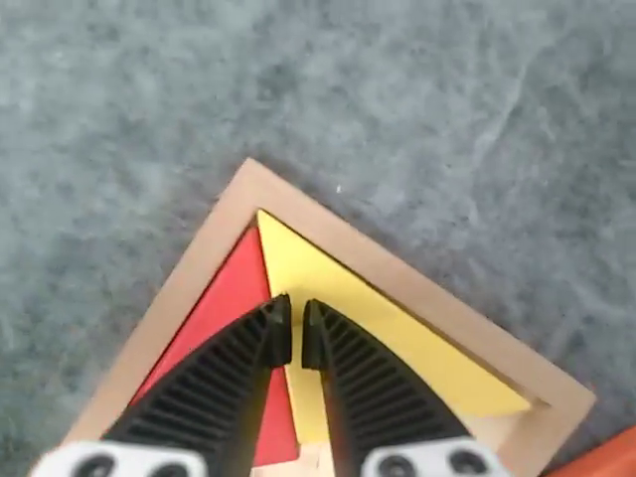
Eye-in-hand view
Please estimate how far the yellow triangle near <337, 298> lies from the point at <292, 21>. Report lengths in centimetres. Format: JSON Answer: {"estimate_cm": 8.0}
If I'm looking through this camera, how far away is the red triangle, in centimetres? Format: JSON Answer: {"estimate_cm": 12.6}
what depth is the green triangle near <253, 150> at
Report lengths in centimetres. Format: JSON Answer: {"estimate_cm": null}
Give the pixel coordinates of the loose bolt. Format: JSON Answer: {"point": null}
